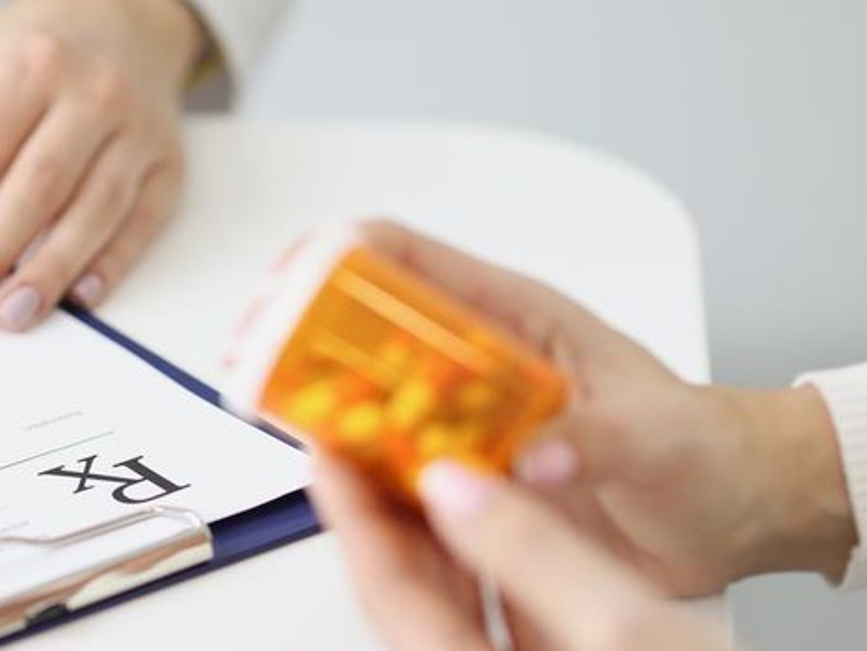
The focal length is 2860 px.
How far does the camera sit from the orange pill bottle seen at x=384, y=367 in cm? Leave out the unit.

64.1

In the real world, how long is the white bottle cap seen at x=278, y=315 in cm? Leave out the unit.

4.7

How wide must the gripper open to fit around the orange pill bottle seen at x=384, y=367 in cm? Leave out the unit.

4.4

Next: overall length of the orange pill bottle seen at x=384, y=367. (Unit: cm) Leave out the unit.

7.0

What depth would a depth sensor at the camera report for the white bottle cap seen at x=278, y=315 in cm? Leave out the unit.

64.2

